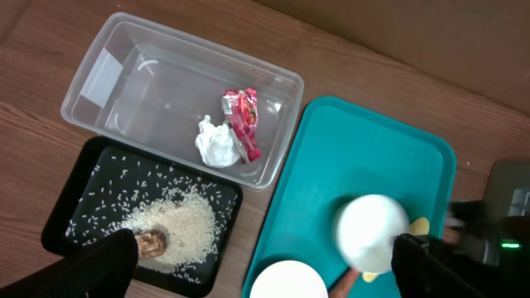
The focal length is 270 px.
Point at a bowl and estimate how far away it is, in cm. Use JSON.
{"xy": [370, 218], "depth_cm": 43.5}
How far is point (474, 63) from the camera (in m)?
0.48
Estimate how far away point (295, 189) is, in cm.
48.3
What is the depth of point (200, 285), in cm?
43.9
